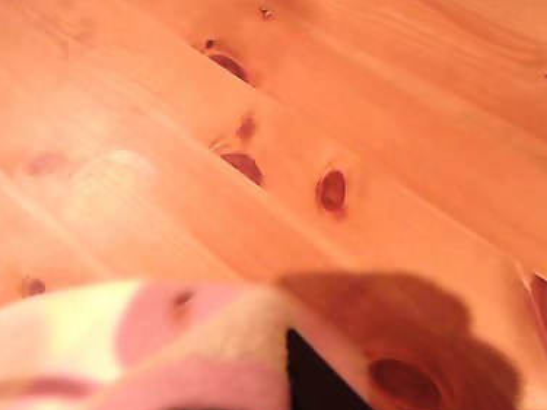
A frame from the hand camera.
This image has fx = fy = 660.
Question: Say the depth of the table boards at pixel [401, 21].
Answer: 0.39 m.

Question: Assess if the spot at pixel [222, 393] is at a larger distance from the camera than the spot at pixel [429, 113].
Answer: No.

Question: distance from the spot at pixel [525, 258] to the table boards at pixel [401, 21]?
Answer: 0.16 m.

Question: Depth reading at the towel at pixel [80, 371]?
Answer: 0.36 m.

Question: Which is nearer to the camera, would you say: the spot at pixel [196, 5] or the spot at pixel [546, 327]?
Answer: The spot at pixel [546, 327].

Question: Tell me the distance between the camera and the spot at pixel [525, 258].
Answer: 0.33 m.

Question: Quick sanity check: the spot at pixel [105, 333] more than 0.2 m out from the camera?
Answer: Yes.

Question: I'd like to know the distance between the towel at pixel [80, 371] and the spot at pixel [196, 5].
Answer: 0.24 m.

